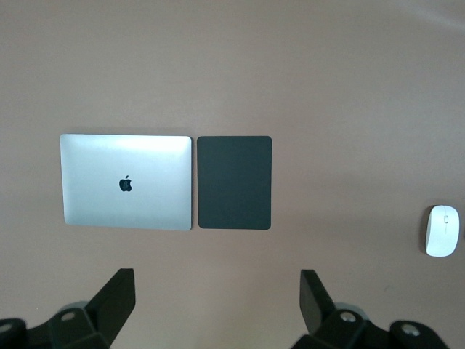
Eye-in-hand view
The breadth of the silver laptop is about 8.2 inches.
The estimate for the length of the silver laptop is 12.0 inches.
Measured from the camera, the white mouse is 23.0 inches away.
